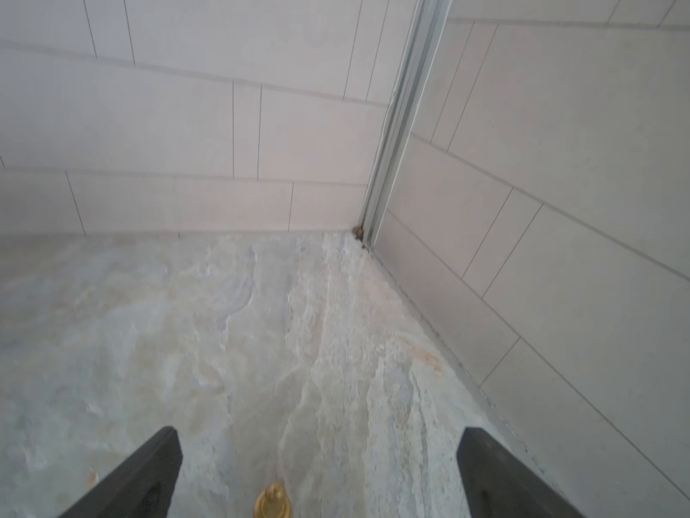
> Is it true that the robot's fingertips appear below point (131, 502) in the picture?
No.
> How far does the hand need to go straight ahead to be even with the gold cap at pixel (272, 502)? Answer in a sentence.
The forward offset of the gold cap at pixel (272, 502) from the gripper's fingertips along the gripper's pointing direction is 4.2 cm.
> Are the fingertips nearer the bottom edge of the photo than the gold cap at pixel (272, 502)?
No.
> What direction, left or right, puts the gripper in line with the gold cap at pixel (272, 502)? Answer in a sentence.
To bring the tool in line with the gold cap at pixel (272, 502), nudge it left.
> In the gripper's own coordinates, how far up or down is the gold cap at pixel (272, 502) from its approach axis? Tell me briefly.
You'd move 11.8 cm down.
